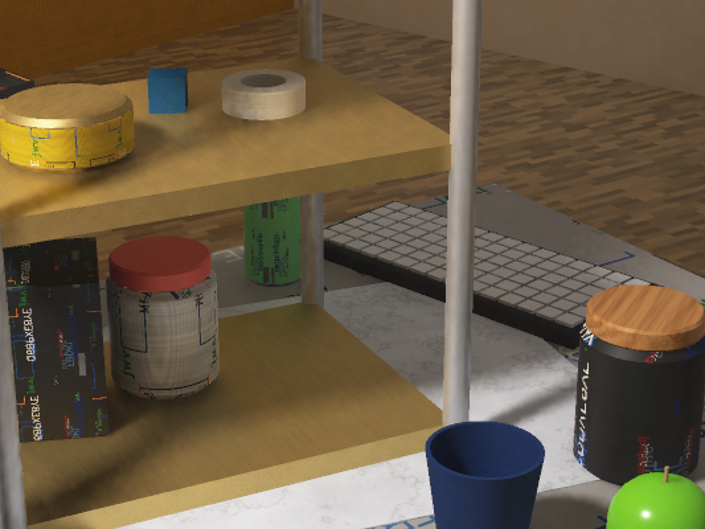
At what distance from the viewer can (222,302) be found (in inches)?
53.64

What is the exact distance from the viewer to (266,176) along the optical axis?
0.995 m

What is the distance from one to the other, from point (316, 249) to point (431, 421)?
220 millimetres

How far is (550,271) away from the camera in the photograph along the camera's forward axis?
1382mm

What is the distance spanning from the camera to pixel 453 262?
3.534 ft

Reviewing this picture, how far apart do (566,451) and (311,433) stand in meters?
0.177

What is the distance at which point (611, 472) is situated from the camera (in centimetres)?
108.1

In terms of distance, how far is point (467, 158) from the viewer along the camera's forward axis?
1.047 m

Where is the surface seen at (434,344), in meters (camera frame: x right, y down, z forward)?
(0.065, 0.063, 1.286)

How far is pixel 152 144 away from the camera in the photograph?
1.049m

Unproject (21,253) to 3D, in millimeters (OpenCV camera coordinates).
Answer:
(-228, -8, 1110)

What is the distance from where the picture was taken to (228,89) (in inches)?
43.29

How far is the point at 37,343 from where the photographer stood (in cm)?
107.5

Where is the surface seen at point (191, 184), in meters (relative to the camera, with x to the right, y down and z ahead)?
(-0.098, -0.049, 0.980)
